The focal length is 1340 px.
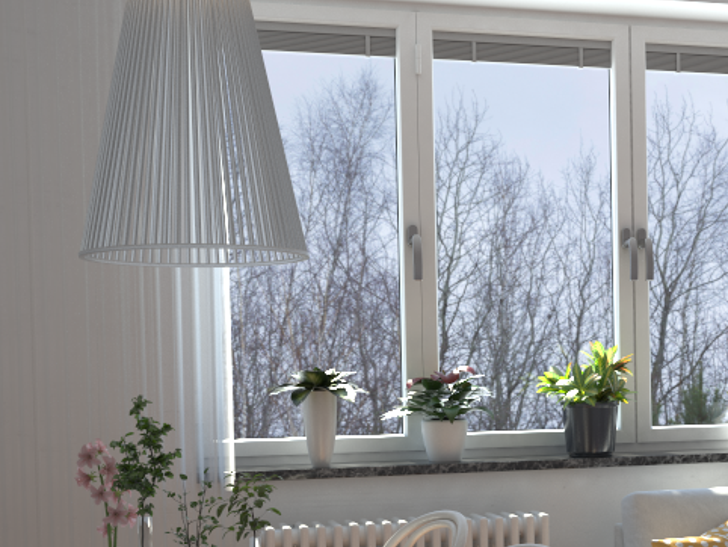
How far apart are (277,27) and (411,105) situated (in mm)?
491

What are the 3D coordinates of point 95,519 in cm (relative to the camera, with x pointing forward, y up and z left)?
(394, -71, 77)

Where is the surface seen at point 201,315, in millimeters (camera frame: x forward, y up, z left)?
(4040, -126, 474)

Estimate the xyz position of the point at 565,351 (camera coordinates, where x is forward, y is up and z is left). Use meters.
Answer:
(4.59, -0.27, -0.69)

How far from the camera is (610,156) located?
15.3 ft

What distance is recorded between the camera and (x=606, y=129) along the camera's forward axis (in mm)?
4675

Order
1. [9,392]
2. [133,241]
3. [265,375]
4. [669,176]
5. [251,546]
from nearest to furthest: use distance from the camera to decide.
[133,241]
[251,546]
[9,392]
[265,375]
[669,176]

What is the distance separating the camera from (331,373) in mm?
4175

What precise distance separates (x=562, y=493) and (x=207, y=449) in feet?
3.77

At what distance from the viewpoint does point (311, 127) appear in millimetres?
4493

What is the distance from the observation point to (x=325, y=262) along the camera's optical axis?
4467 mm

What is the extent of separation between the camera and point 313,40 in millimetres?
4505

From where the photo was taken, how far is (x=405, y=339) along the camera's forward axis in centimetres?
445

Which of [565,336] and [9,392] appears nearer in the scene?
[9,392]

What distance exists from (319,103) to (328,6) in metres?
0.31

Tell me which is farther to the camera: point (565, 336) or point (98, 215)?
point (565, 336)

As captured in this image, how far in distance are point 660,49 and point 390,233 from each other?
1172 mm

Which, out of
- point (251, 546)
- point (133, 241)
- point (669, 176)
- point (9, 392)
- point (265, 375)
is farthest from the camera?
point (669, 176)

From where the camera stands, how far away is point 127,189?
1.88 metres

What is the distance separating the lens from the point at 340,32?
4.51 m

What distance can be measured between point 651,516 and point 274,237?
259 cm

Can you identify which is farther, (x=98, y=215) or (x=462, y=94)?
(x=462, y=94)

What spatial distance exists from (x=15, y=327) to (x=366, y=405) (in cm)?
113
